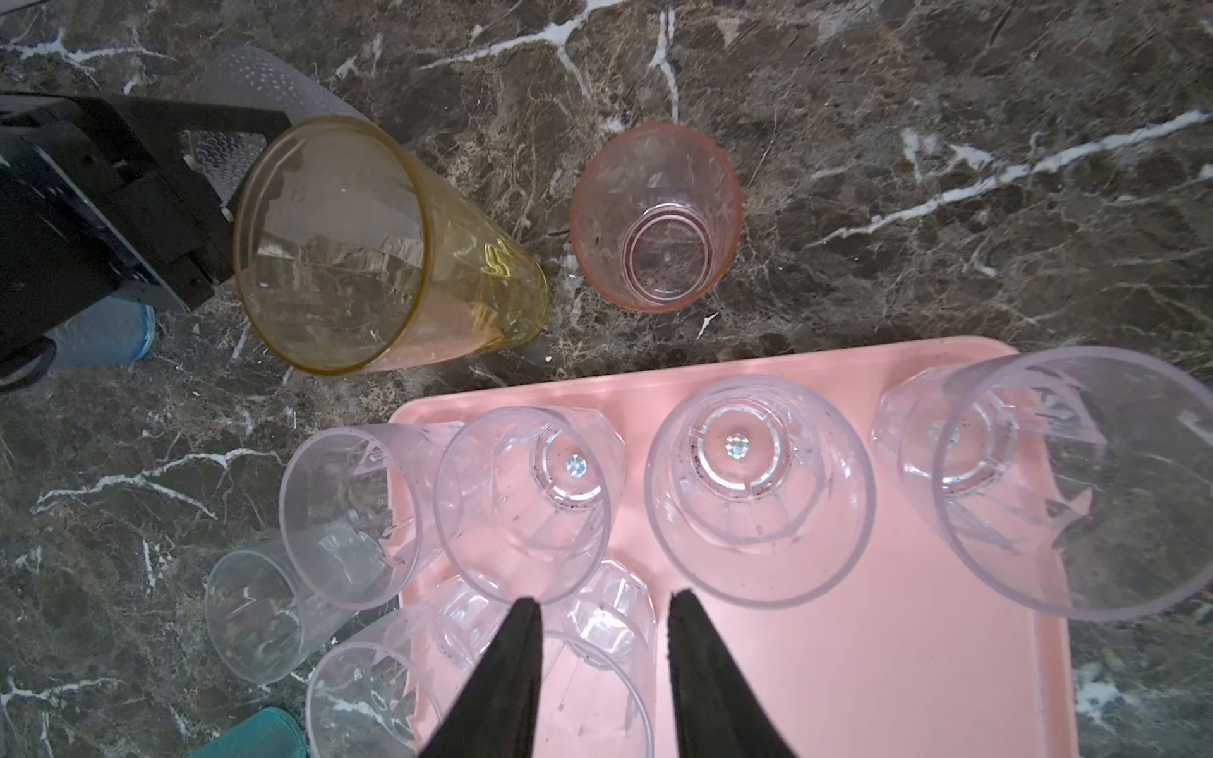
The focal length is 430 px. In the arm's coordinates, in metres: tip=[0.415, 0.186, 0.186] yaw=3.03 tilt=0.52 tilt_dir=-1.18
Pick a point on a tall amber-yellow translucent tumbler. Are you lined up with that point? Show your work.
Tall amber-yellow translucent tumbler: pixel (436, 288)
Going straight down, the gripper lands at: (654, 503)
Gap right in the picture ≈ -0.068 m
Gap up in the picture ≈ 0.077 m
Picture right, in the arm's axes = (cos(yaw), sin(yaw)) = (cos(3.03), sin(3.03)) = (-0.994, 0.111)
Picture up, in the arm's axes = (-sin(yaw), cos(yaw)) = (-0.111, -0.994)
Move = gap right · picture right + gap up · picture up = -0.068 · (-0.994, 0.111) + 0.077 · (-0.111, -0.994) = (0.059, -0.084) m
New position = tip + move = (0.415, 0.186) + (0.059, -0.084) = (0.474, 0.102) m
Length of the move = √(0.059² + (-0.084)²) = 0.103 m
Lined up (within 0.02 m)? 0.103 ≥ 0.02, so no
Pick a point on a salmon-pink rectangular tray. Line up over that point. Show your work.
Salmon-pink rectangular tray: pixel (907, 667)
Going straight down, the gripper lands at: (654, 503)
Gap right in the picture ≈ 0.126 m
Gap up in the picture ≈ -0.103 m
Picture right, in the arm's axes = (cos(yaw), sin(yaw)) = (cos(3.03), sin(3.03)) = (-0.994, 0.111)
Picture up, in the arm's axes = (-sin(yaw), cos(yaw)) = (-0.111, -0.994)
Move = gap right · picture right + gap up · picture up = 0.126 · (-0.994, 0.111) + (-0.103) · (-0.111, -0.994) = (-0.114, 0.116) m
New position = tip + move = (0.415, 0.186) + (-0.114, 0.116) = (0.301, 0.302) m
Length of the move = √((-0.114)² + 0.116²) = 0.163 m
Lined up before the move (within 0.02 m)? 0.163 ≥ 0.02, so no
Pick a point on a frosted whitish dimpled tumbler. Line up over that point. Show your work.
Frosted whitish dimpled tumbler: pixel (1046, 453)
Going straight down, the gripper lands at: (654, 503)
Gap right in the picture ≈ 0.178 m
Gap up in the picture ≈ 0.013 m
Picture right, in the arm's axes = (cos(yaw), sin(yaw)) = (cos(3.03), sin(3.03)) = (-0.994, 0.111)
Picture up, in the arm's axes = (-sin(yaw), cos(yaw)) = (-0.111, -0.994)
Move = gap right · picture right + gap up · picture up = 0.178 · (-0.994, 0.111) + 0.013 · (-0.111, -0.994) = (-0.178, 0.007) m
New position = tip + move = (0.415, 0.186) + (-0.178, 0.007) = (0.237, 0.193) m
Length of the move = √((-0.178)² + 0.007²) = 0.178 m
Lined up before the move (within 0.02 m)? 0.178 ≥ 0.02, so no
